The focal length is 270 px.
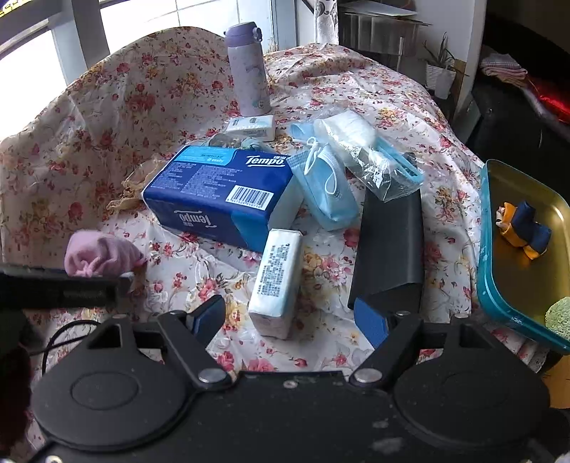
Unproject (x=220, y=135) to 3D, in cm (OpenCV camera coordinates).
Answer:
(-9.0, -12.9, 32.0)

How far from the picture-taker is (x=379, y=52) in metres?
0.732

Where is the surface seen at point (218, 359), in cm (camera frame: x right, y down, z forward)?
(-5.7, 10.0, 19.1)

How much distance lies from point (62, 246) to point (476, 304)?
0.504 m

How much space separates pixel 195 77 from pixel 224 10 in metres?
2.625

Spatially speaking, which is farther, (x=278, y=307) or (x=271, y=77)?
(x=271, y=77)

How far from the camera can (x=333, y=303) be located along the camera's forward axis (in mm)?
219

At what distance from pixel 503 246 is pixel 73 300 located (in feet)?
1.390

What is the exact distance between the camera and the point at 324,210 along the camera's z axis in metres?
0.239

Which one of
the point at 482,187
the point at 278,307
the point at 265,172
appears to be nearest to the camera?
the point at 278,307

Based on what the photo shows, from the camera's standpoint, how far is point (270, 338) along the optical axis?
0.204 meters

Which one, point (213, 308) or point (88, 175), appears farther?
point (88, 175)

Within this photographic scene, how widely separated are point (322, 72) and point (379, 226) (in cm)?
52.1

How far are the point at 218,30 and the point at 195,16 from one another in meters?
0.391

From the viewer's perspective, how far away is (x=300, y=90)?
485mm

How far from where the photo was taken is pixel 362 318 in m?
0.124

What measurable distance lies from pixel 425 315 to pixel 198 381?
20.9cm

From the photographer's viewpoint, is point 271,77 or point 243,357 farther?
point 271,77

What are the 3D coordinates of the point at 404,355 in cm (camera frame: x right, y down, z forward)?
(3.5, 3.7, 7.1)

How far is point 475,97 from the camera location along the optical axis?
2.569 feet

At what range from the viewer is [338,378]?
0.061 meters

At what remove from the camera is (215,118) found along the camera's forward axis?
0.447 meters

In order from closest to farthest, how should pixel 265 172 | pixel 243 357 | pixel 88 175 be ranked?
pixel 243 357
pixel 265 172
pixel 88 175
